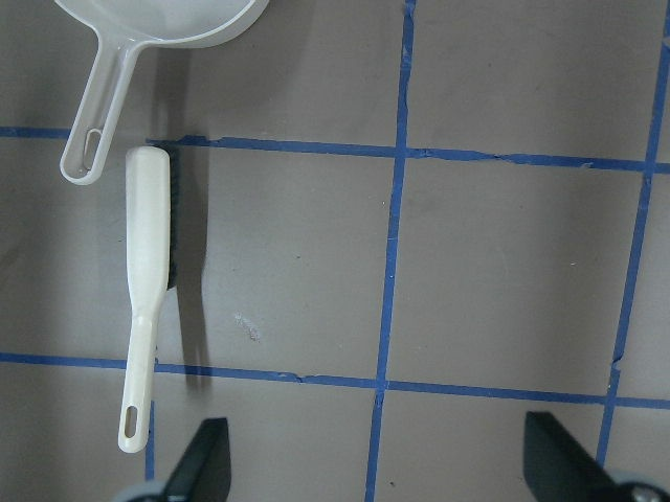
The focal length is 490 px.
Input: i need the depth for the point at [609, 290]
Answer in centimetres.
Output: The camera is 48.4 centimetres from the point at [609, 290].
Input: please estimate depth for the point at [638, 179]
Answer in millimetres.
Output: About 466 millimetres from the camera.
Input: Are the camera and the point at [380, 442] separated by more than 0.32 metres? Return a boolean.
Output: true
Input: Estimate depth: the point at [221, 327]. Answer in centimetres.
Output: I'd say 50.9 centimetres.
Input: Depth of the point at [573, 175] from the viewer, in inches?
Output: Its depth is about 18.4 inches.
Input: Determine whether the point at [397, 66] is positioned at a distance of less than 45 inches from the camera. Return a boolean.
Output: true
